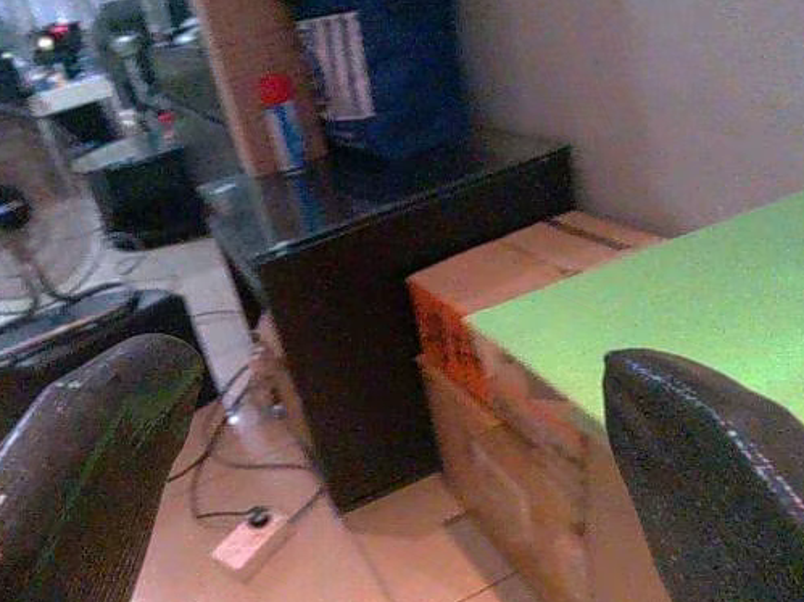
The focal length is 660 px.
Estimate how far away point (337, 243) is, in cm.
92.7
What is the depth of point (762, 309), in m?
0.57
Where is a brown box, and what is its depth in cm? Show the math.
Pixel: (250, 41)
Edge pixels: (215, 78), (299, 52)
Apparent size = sqrt((299 - 215)**2 + (78 - 52)**2) = 88 px
Actual size ~ 15.6 cm
Depth = focal length * actual size / apparent size = 660 * 15.6 / 88 = 117.0 cm
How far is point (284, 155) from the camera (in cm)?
120.4
